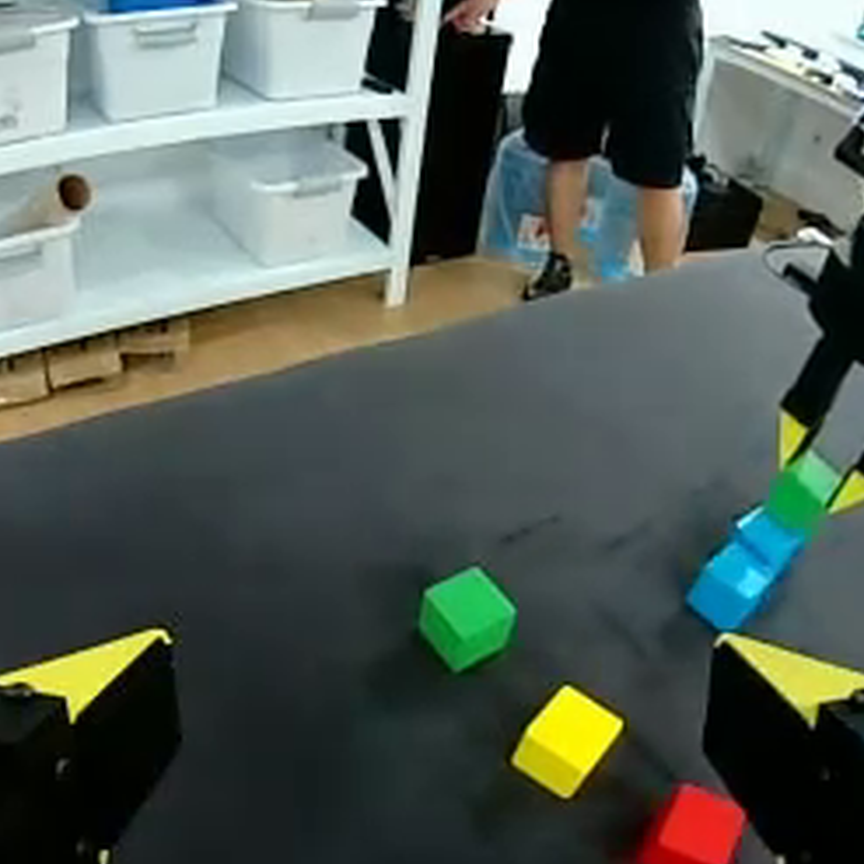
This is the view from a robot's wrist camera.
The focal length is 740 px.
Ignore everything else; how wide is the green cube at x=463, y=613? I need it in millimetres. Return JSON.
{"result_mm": 40}
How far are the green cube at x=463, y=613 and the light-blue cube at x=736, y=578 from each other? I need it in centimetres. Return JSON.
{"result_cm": 14.0}
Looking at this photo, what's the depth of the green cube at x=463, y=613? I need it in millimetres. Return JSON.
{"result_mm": 304}
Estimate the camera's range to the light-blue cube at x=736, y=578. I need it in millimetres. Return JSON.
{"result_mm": 335}
